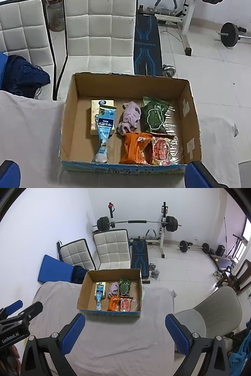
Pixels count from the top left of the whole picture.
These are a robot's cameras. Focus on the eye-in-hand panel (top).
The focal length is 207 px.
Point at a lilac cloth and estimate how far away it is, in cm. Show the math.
Pixel: (130, 116)
Edge pixels: (126, 133), (135, 103)
Apparent size = sqrt((135 - 126)^2 + (133 - 103)^2) = 31 px
Real size ≈ 9.0 cm
Depth = focal length * real size / apparent size = 207 * 9.0 / 31 = 60.1 cm
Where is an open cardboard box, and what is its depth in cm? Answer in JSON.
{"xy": [192, 116], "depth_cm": 50.4}
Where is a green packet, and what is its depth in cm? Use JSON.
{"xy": [154, 114], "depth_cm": 55.4}
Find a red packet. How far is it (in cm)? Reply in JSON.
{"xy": [161, 149], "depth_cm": 50.7}
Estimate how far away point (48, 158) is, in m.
0.536
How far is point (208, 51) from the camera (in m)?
1.899
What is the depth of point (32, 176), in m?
0.504
